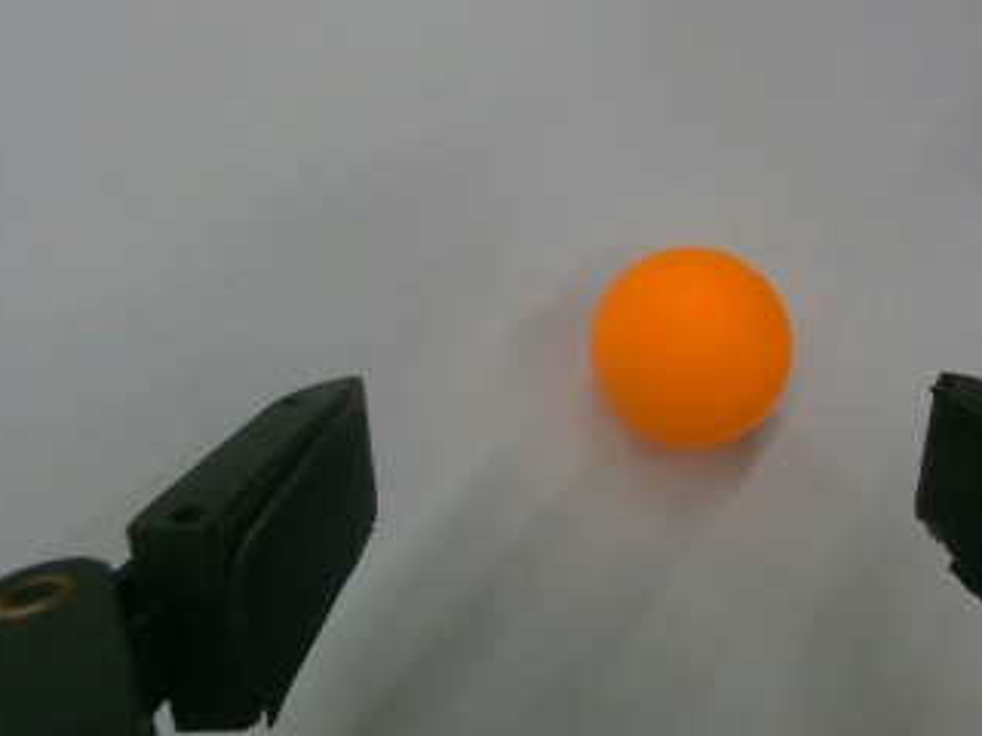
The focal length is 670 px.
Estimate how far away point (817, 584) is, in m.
0.135
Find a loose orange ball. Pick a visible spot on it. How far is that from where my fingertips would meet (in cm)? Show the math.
Where the fingertips would meet: pixel (637, 412), depth ≈ 11.4 cm
Loose orange ball: pixel (688, 348), depth ≈ 11.8 cm
Forward = object depth - fingertip depth = 11.8 - 11.4 = 0.4 cm
Right of the fingertips ≈ 1.0 cm
Down from the fingertips ≈ -1.1 cm
Total distance = sqrt(forward^2 + right^2 + down^2) = sqrt(0.4^2 + 1.0^2 + (-1.1)^2) = 1.5 cm
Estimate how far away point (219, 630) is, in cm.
6.3
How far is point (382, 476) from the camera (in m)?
0.135
